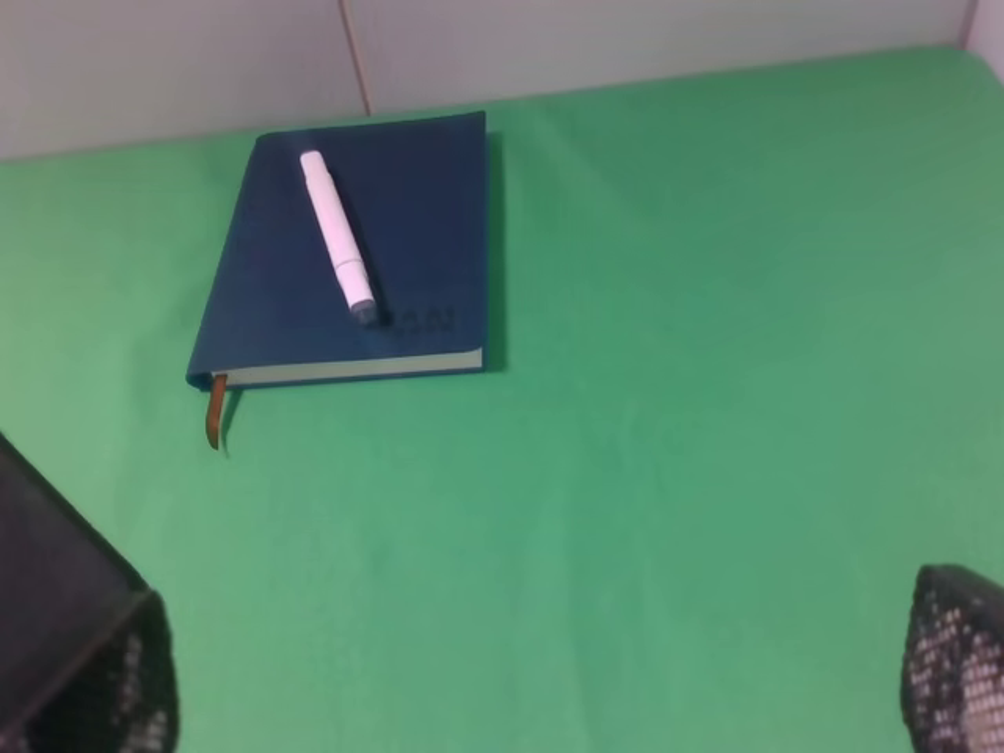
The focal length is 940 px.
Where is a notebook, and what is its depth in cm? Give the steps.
Location: (425, 220)
Edge pixels: (211, 293), (489, 264)
Span in pixels = sqrt((489 - 211)**2 + (293 - 264)**2) = 280 px
Physical span ~ 15.9 cm
Depth = focal length * physical span / span in pixels = 940 * 15.9 / 280 = 53.4 cm
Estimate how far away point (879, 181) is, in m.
0.564
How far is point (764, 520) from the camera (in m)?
0.416
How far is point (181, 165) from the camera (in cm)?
66.0
